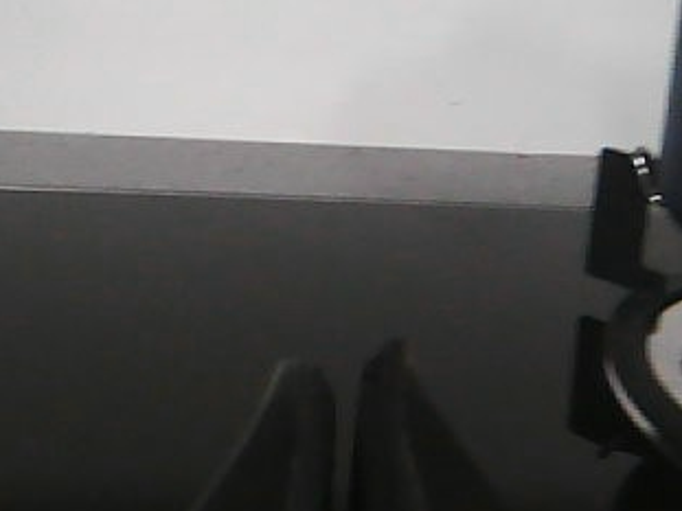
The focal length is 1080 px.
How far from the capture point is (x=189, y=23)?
0.55 metres

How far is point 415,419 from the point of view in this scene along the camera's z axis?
9.4 centimetres

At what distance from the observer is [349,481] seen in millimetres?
111

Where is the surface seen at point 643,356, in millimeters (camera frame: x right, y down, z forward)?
(98, 32, 355)

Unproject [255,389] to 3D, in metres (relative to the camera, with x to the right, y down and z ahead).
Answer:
(-0.027, 0.041, 0.346)

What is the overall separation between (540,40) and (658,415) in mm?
284

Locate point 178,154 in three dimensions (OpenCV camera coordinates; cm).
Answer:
(-8.2, -5.1, 54.4)

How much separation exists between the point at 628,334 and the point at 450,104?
0.761 feet

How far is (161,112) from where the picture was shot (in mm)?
564

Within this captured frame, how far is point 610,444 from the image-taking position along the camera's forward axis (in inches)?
12.89

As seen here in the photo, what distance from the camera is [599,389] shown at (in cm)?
35.6

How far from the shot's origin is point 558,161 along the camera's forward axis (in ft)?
1.87

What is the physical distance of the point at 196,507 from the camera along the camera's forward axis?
0.08 metres

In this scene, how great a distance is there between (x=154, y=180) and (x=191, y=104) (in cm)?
7.0

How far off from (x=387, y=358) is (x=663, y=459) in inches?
9.15

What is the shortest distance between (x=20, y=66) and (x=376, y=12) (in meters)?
0.18

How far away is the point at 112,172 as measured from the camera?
0.52 metres
